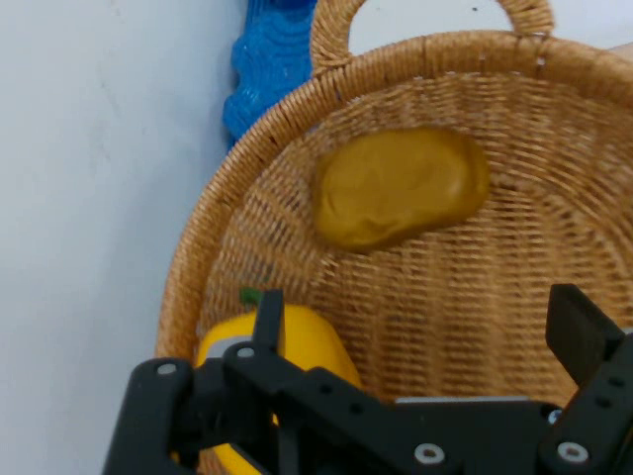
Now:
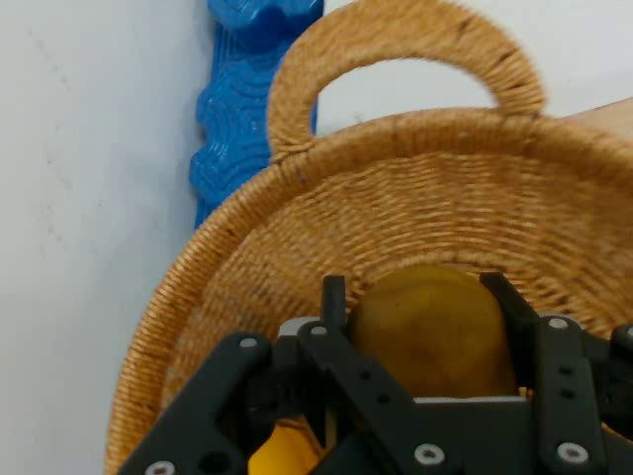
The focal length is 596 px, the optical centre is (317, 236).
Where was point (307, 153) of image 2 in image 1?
[344, 69]
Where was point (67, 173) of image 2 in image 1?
[116, 100]
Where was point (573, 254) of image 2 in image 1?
[576, 174]
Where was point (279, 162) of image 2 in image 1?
[319, 76]
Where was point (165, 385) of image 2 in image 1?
[207, 273]
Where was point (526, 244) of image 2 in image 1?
[535, 166]
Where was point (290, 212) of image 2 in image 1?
[324, 128]
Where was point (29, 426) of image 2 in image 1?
[74, 322]
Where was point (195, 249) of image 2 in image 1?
[241, 152]
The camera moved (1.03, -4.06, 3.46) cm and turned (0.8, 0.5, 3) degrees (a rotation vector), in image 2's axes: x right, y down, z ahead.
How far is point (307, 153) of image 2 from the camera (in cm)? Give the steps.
In image 1: (344, 69)
Lens distortion: small
Corrected for the turn = (344, 69) rotated by (-0.8, -0.5, -3) degrees = (330, 77)
Parallax in y = 77 − 153 = -76 px
Pixels from centre = 77 − 236 = -159 px
Depth = (focal length × move down − pixels from centre × move ahead) ÷ parallax = (596 × (-4.06) − (-159) × 3.46) ÷ (-76) = (-2419.76 − (-550.14)) ÷ (-76) = -1869.62 ÷ (-76) = 24.6 cm
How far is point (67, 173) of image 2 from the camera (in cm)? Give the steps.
In image 1: (116, 100)
Lens distortion: small
Corrected for the turn = (116, 100) rotated by (-0.8, -0.5, -3) degrees = (104, 119)
Parallax in y = 119 − 173 = -54 px
Pixels from centre = 119 − 236 = -117 px
Depth = (focal length × move down − pixels from centre × move ahead) ÷ parallax = (596 × (-4.06) − (-117) × 3.46) ÷ (-54) = (-2419.76 − (-404.82)) ÷ (-54) = -2014.94 ÷ (-54) = 37.3 cm
